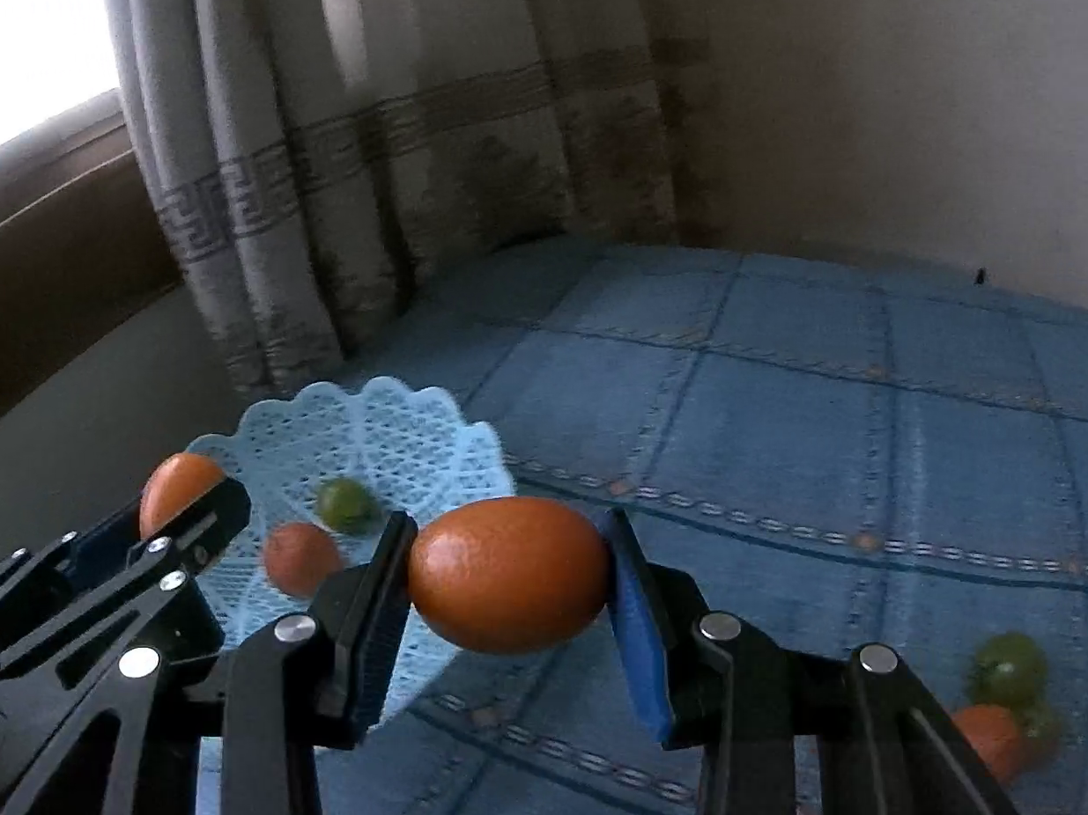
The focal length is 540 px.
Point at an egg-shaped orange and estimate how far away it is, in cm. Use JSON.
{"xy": [505, 574], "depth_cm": 9.3}
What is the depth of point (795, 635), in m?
0.181
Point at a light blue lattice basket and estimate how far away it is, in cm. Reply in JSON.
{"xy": [403, 443], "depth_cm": 28.4}
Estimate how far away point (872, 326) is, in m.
0.320
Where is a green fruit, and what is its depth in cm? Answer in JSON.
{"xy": [344, 502], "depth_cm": 26.5}
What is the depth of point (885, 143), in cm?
76.2
